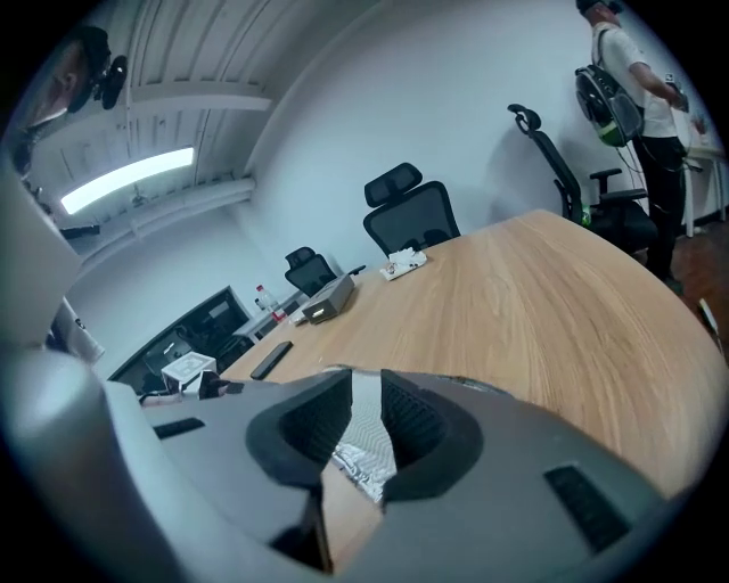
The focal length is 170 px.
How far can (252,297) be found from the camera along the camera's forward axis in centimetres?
248.8

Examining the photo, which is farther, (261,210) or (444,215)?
(261,210)

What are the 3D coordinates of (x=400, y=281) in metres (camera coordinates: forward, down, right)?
(0.516, -0.025, 0.110)

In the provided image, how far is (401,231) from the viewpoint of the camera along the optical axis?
3.254ft

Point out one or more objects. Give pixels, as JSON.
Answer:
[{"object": "bag", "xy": [360, 469]}, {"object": "person", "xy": [638, 91]}, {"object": "zigzag sole", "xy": [368, 404]}]

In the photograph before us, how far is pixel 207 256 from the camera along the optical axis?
206.0cm

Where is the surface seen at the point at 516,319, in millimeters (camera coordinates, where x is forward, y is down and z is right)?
(175, 37, 193)

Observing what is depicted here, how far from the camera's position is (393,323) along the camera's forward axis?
13.13 inches

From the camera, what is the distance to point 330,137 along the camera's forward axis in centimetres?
129.6

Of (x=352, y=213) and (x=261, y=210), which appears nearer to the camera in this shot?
(x=352, y=213)

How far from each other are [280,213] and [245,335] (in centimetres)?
161.2

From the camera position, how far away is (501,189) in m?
0.93

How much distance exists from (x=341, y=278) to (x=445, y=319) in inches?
19.88

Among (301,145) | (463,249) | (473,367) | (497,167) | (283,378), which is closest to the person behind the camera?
(473,367)

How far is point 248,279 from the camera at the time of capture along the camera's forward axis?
2.47m

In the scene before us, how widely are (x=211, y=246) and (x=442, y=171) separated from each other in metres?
3.13

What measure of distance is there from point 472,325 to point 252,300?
2.99 m

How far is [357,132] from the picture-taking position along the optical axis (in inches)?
46.74
